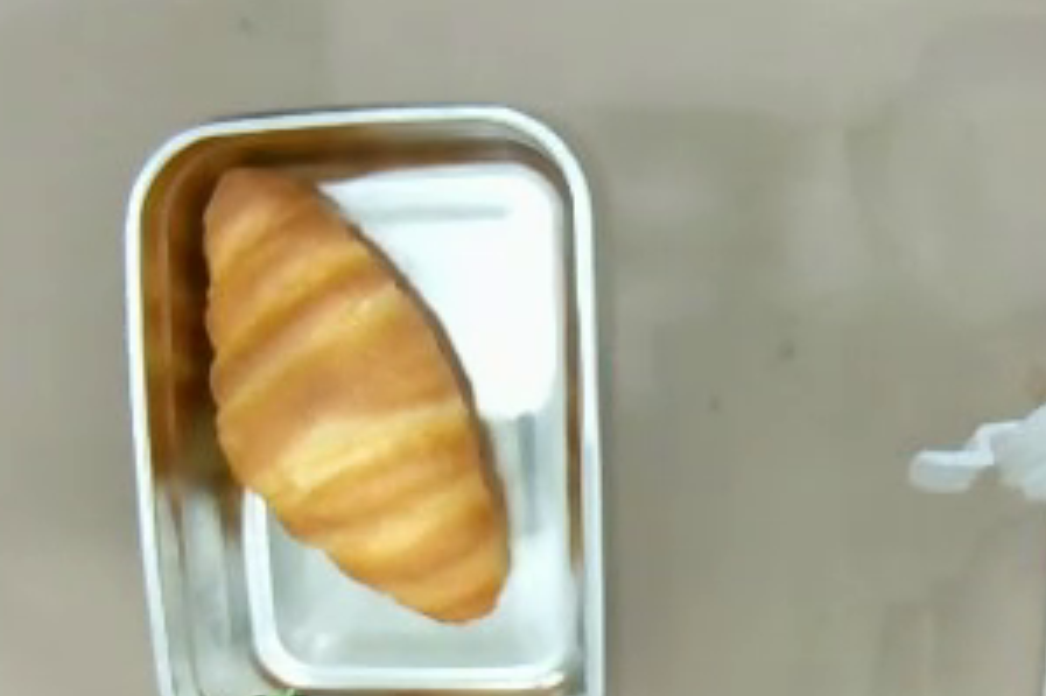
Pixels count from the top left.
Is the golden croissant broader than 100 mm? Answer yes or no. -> No.
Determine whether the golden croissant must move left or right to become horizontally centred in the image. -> right
